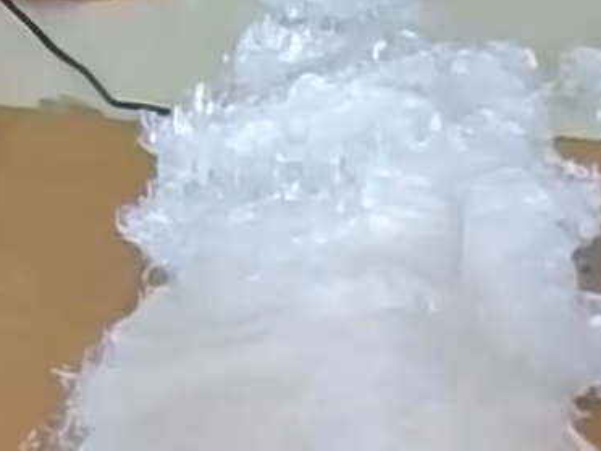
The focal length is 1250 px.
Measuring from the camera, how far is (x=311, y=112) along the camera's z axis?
55.7cm

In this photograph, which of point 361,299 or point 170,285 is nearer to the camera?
point 361,299

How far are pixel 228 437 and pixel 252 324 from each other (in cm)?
4.5

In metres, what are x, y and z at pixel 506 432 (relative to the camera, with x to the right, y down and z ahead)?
(0.073, 0.074, 0.467)

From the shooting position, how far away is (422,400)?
1.526ft

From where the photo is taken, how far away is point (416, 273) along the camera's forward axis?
484 mm

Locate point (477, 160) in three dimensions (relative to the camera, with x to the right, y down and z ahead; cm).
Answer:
(7.3, -2.7, 54.0)

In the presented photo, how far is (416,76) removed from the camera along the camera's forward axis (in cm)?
54.2

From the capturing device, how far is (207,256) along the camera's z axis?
51.8 centimetres

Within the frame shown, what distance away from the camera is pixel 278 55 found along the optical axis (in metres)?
0.63

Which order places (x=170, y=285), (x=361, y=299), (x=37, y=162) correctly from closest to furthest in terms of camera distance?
(x=361, y=299) < (x=170, y=285) < (x=37, y=162)

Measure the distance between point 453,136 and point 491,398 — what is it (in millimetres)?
120

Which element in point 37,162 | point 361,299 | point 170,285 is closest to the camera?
point 361,299

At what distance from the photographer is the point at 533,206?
55.0 centimetres

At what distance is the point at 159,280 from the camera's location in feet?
1.90

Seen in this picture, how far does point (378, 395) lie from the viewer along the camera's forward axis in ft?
1.52

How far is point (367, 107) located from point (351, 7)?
38.1 centimetres

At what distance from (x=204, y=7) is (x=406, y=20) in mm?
255

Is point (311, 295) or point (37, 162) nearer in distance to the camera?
point (311, 295)

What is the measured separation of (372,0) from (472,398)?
1.604 feet

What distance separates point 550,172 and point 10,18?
1.667ft

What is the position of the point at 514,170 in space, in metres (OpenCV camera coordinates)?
(0.089, -0.023, 0.548)
